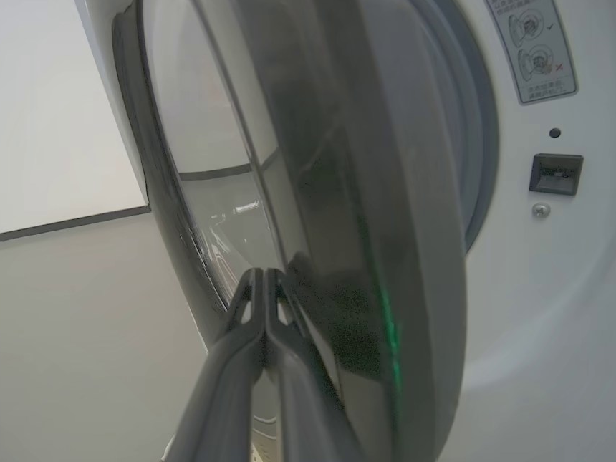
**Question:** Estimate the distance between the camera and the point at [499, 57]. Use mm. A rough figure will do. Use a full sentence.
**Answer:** The point at [499, 57] lies at roughly 189 millimeters from the camera.

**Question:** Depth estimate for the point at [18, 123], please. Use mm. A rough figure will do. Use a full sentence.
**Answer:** The point at [18, 123] lies at roughly 1092 millimeters from the camera.

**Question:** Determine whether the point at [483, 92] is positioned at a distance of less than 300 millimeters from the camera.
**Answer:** yep

